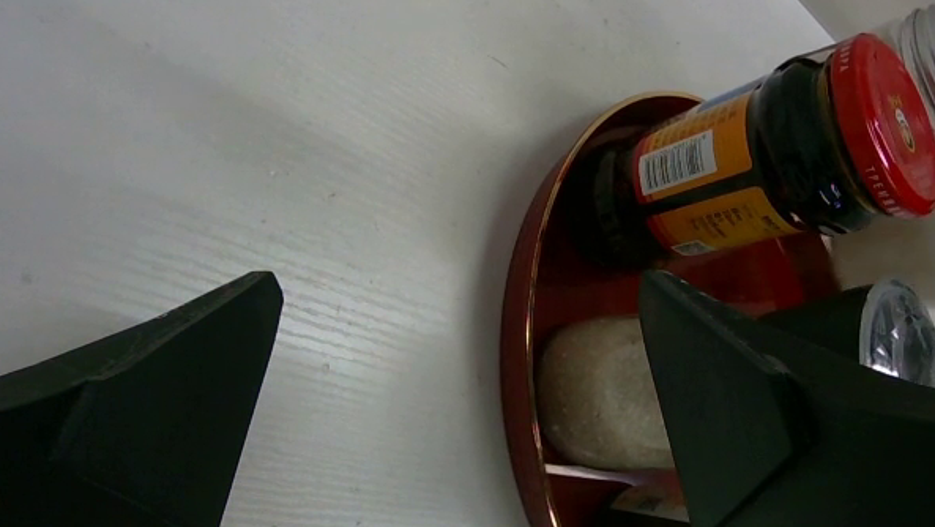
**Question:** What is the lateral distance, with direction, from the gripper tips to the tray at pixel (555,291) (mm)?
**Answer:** 41 mm to the right

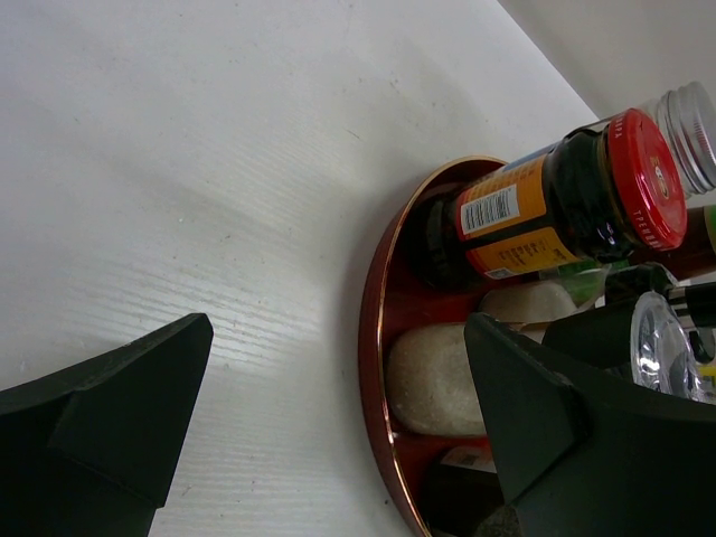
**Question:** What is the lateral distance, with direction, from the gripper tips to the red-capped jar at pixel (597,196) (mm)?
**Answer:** 113 mm to the right

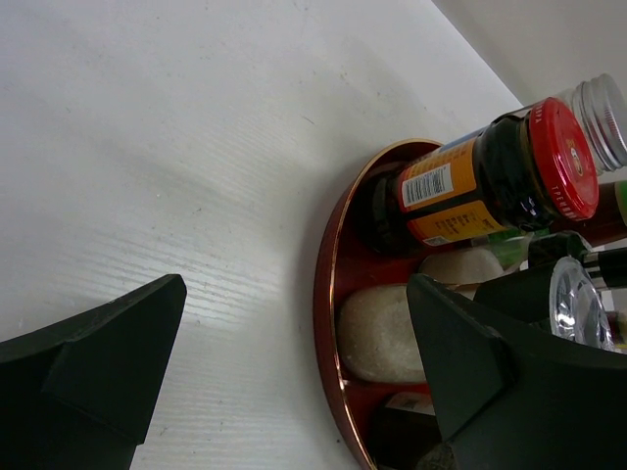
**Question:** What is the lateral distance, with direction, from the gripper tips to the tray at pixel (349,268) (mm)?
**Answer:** 35 mm to the right

